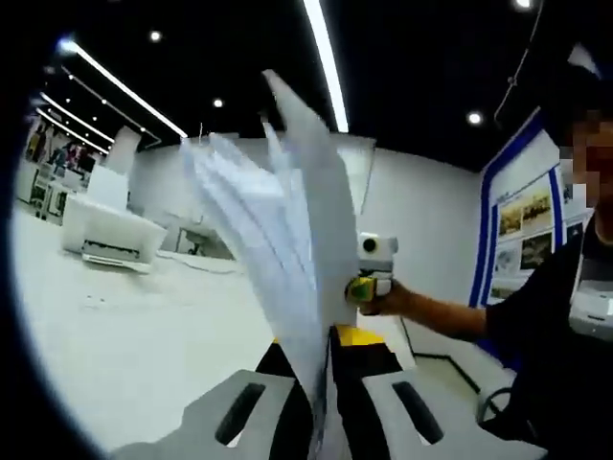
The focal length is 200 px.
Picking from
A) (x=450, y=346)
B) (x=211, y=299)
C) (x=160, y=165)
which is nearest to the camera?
(x=211, y=299)

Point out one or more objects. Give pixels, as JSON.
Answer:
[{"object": "white table", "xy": [143, 335]}, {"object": "white printer", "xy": [105, 235]}]

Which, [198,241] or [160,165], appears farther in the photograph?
[160,165]

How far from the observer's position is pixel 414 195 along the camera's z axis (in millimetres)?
2323

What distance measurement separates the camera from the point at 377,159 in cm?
254.6

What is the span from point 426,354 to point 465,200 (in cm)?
197.6

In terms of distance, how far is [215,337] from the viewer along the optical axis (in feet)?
0.993

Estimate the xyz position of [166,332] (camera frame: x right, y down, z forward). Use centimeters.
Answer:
(-27.4, 17.6, 23.6)

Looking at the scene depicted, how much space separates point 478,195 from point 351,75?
2.191 meters

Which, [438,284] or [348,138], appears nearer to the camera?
[438,284]

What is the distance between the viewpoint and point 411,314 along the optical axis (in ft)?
1.217

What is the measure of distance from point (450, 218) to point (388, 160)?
1.121 meters

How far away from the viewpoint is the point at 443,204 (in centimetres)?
220.0

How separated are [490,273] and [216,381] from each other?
7.382 ft

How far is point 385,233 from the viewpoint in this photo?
2.318 meters

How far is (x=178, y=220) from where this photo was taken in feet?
9.955

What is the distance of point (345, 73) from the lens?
1762mm

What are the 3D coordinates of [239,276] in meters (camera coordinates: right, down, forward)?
(-0.441, 0.241, 0.979)
